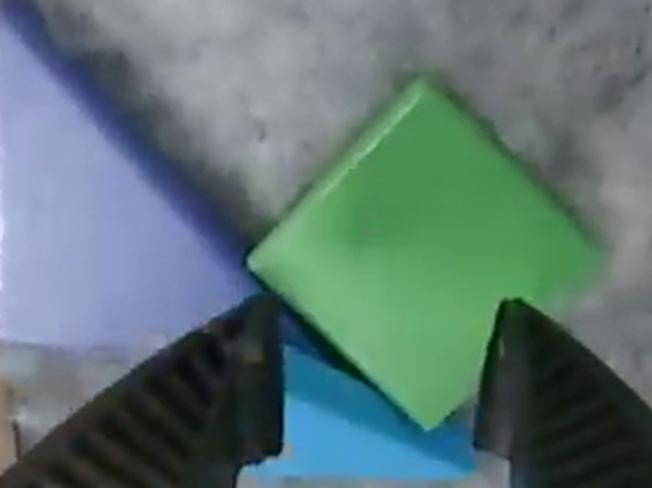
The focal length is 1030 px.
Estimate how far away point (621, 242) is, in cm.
14.8
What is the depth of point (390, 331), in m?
0.149
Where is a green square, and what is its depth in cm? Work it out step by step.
Position in the image: (427, 226)
Opposite edges: (338, 344), (518, 164)
Size in pixels = √((518 − 338)² + (344 − 164)²) = 255 px
Physical size ≈ 3.7 cm
Depth = focal length × physical size / size in pixels = 1030 × 3.7 / 255 = 14.9 cm
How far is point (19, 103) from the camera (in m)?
0.137
